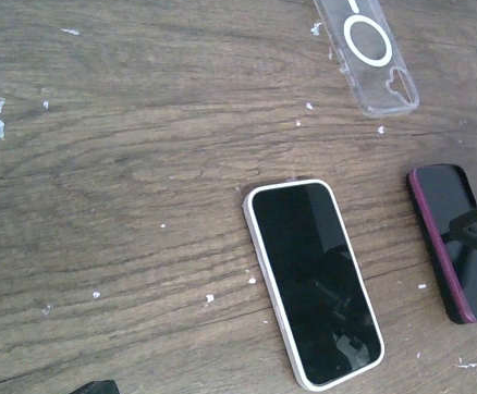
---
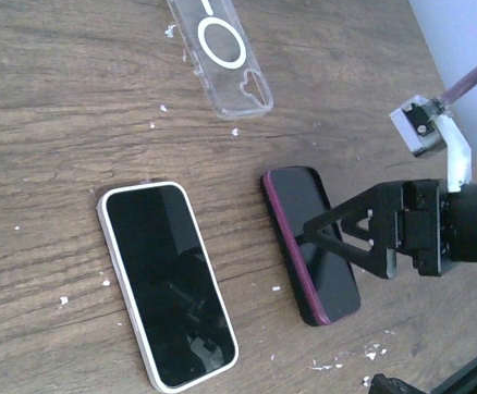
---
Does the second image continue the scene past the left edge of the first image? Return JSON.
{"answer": "no"}
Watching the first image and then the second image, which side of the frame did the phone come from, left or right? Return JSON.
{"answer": "right"}
